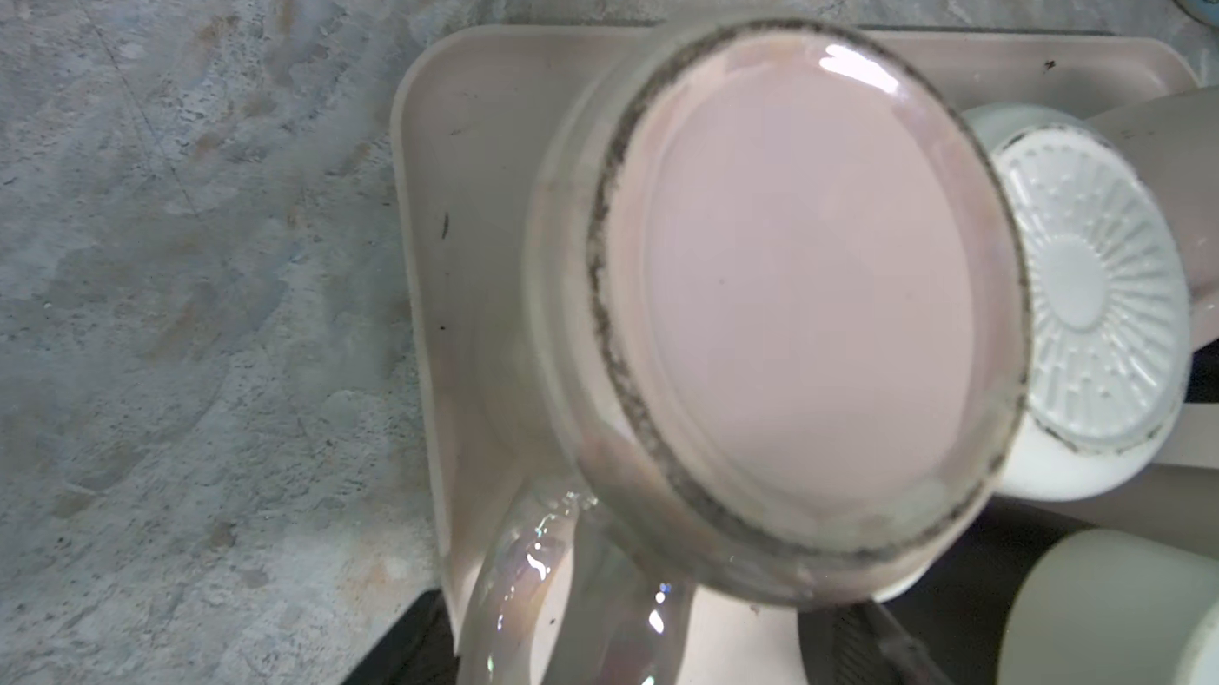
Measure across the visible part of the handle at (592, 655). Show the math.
True size ≈ 3.4 cm
Edges: (463, 622), (675, 677)
Size in pixels = √((675 − 463)² + (677 − 622)²) = 219 px
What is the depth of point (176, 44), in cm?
16.9
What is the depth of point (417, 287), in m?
0.169
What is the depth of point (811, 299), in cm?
8.0
